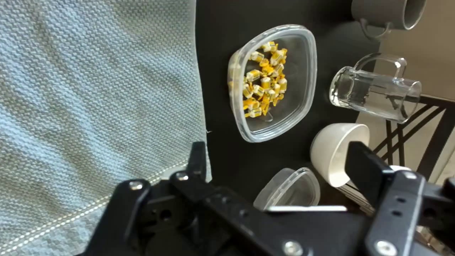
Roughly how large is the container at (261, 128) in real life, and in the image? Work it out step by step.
Real size: about 16.2 cm
Edge pixels: (267, 30), (281, 133)
Size in pixels = sqrt((281 - 267)^2 + (133 - 30)^2) = 104 px
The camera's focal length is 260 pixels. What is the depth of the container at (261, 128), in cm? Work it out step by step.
Distance = focal length * real size / size in pixels = 260 * 16.2 / 104 = 40.5 cm
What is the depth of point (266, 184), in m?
0.550
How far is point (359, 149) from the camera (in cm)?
14.5
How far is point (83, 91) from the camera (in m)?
0.284
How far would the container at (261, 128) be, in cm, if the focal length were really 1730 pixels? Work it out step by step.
Distance = focal length * real size / size in pixels = 1730 * 16.2 / 104 = 269.5 cm
